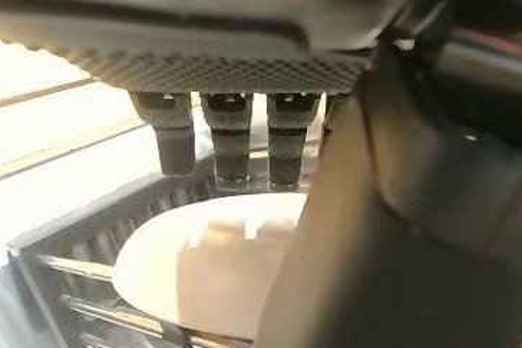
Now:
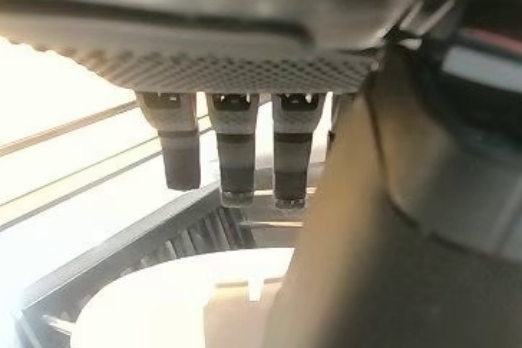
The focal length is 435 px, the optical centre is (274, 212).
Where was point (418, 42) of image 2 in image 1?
on the gripper
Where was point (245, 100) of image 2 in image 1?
on the gripper
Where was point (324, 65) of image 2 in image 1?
on the gripper
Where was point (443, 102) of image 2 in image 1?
on the gripper
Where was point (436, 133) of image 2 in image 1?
on the gripper
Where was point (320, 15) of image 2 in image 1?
on the gripper
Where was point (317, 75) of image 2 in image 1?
on the gripper
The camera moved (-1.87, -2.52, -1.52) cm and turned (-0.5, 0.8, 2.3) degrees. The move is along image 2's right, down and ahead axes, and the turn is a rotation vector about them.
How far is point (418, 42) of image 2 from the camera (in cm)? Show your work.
Same point in image 1: it moves with the camera, so can't triangulate
Estimated depth ≈ 5.6 cm
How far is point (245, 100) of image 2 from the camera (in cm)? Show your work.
Same point in image 1: it moves with the camera, so can't triangulate
Estimated depth ≈ 13.1 cm
